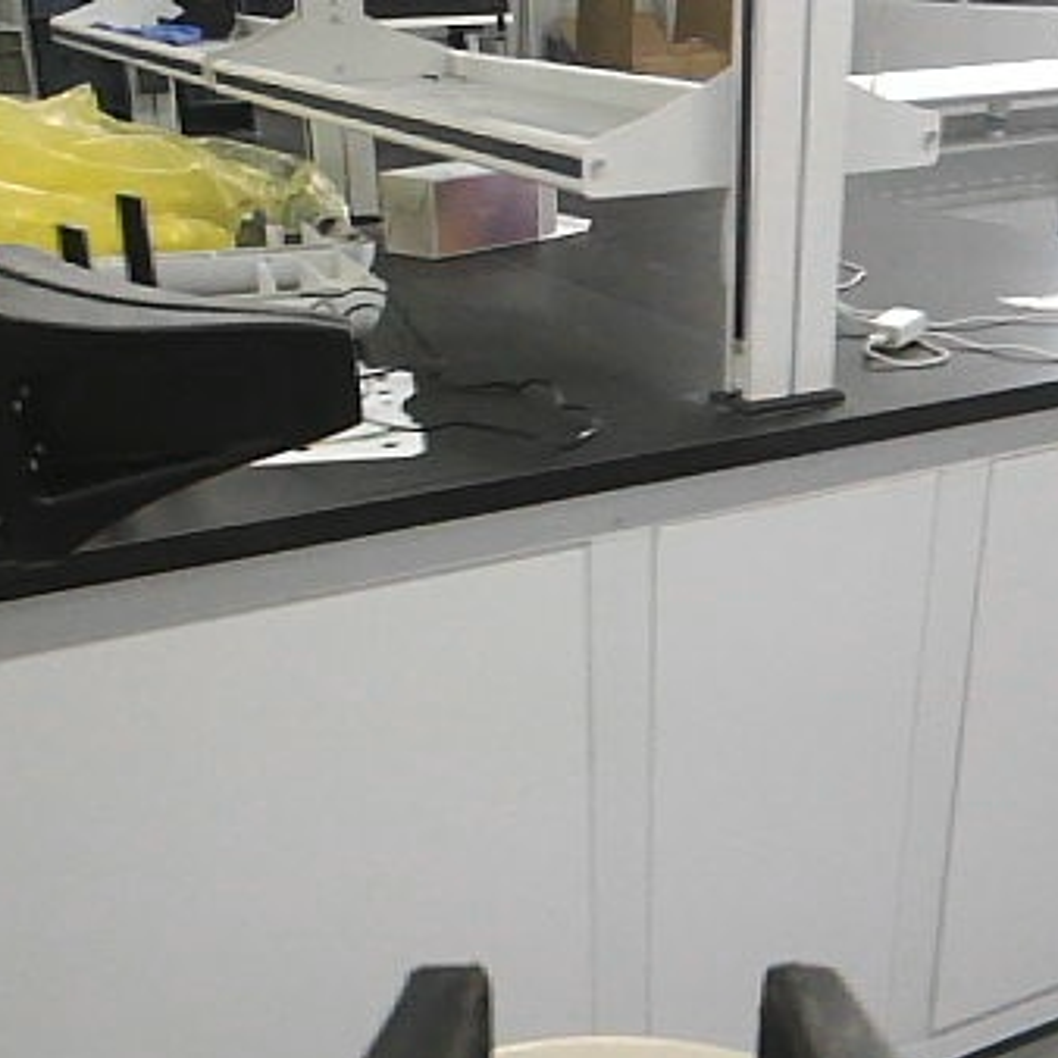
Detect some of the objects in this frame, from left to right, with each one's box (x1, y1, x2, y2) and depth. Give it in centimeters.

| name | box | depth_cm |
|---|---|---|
| cardboard box | [379, 163, 557, 260] | 186.6 |
| black cable | [382, 297, 604, 451] | 143.5 |
| white power adapter | [867, 307, 930, 354] | 145.3 |

